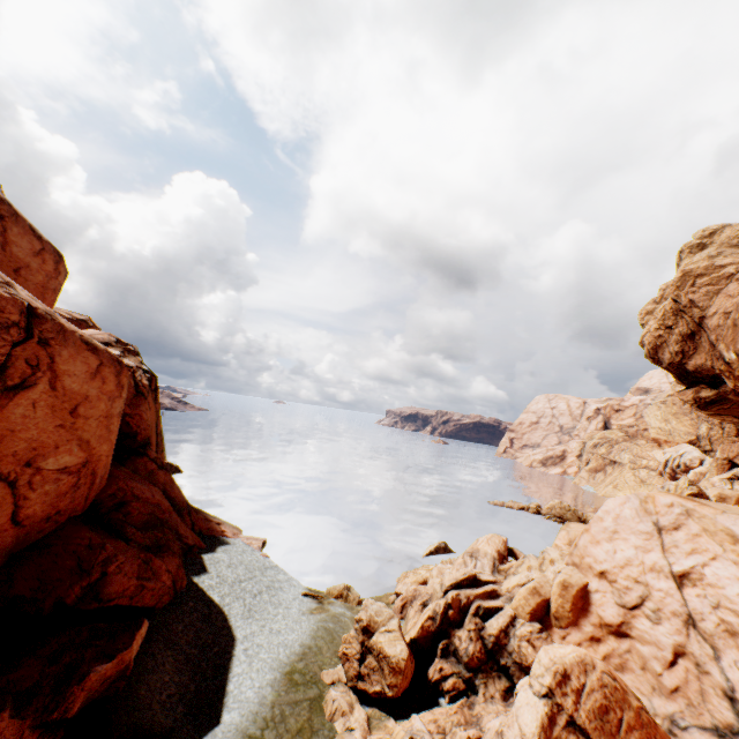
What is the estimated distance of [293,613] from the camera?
66.9ft

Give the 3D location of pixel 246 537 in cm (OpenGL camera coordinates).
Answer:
(-1056, -1443, -3173)

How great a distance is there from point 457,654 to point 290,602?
398 inches

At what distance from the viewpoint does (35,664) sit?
10508mm

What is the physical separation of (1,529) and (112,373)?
8.78 meters

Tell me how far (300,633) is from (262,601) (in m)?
3.41

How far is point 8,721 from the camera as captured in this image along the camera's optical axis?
8.63m

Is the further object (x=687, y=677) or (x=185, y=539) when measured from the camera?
(x=185, y=539)

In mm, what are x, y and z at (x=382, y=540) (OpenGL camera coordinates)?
(1290, -16663, -35906)

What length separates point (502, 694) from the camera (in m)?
15.3

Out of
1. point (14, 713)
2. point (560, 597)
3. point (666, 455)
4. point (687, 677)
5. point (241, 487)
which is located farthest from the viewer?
point (666, 455)

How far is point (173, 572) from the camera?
18.7m

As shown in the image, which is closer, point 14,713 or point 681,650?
point 14,713

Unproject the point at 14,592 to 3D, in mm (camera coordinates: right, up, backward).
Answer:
(-13761, -8659, -14320)

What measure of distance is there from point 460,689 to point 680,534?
35.6 feet

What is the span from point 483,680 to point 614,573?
281 inches

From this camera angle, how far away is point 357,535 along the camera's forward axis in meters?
36.5

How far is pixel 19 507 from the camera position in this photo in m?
15.5

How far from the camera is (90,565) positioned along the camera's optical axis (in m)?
15.8

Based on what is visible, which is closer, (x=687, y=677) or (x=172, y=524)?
(x=687, y=677)

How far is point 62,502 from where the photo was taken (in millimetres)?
17688

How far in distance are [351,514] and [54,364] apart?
110 feet

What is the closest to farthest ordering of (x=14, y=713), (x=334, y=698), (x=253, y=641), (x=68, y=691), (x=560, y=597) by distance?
1. (x=14, y=713)
2. (x=68, y=691)
3. (x=334, y=698)
4. (x=560, y=597)
5. (x=253, y=641)
